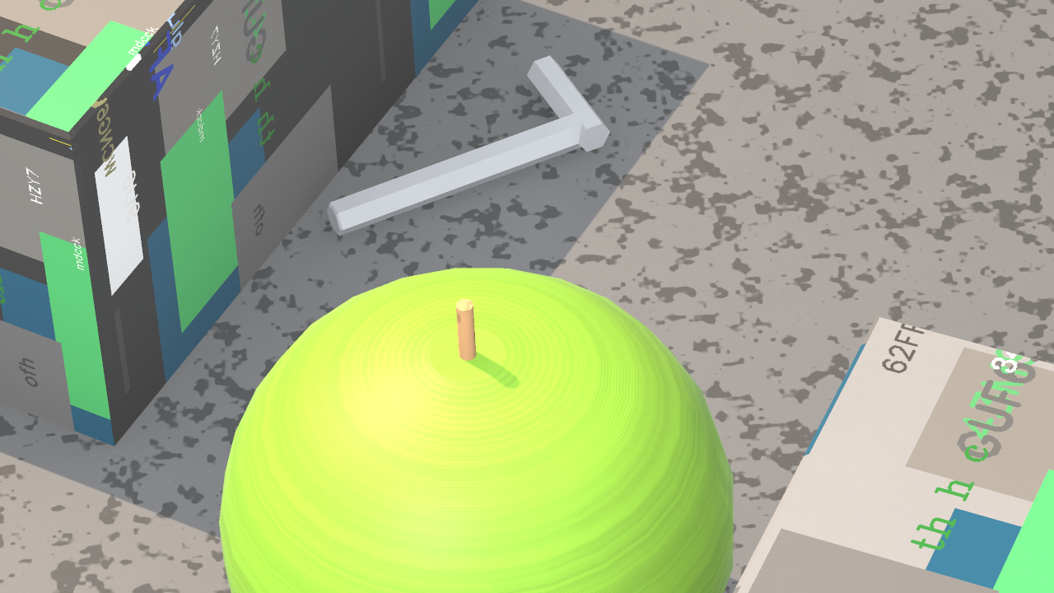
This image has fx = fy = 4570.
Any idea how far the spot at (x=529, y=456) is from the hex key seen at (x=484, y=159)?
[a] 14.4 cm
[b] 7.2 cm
a
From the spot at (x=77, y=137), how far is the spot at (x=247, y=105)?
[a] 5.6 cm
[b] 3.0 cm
a
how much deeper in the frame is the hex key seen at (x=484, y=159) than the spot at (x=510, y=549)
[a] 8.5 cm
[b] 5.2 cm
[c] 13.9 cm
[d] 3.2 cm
c
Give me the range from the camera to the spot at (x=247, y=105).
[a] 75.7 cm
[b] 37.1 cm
a
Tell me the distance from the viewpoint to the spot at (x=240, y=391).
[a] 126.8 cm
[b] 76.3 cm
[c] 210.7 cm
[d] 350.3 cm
b
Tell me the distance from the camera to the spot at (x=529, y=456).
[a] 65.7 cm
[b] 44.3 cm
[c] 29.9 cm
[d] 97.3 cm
a
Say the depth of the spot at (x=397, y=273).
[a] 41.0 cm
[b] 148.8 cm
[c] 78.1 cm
c
